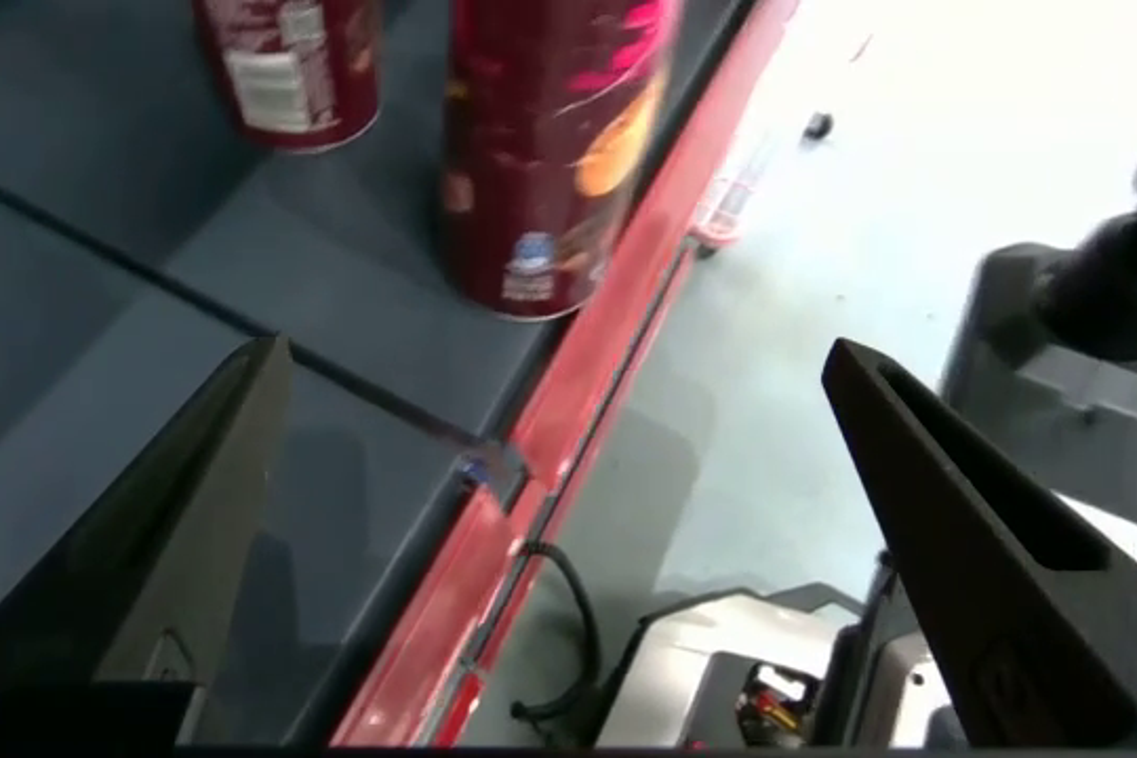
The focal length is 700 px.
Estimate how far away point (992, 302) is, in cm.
51.4
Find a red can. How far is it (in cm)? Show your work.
Position in the image: (293, 49)
Endpoints: (220, 75), (377, 75)
Span in pixels = 377 - 220 = 157 px
Physical span ≈ 6.0 cm
Depth = focal length · physical span / span in pixels = 700 · 6.0 / 157 = 26.8 cm
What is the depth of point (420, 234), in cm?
27.7
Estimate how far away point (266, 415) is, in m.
0.114
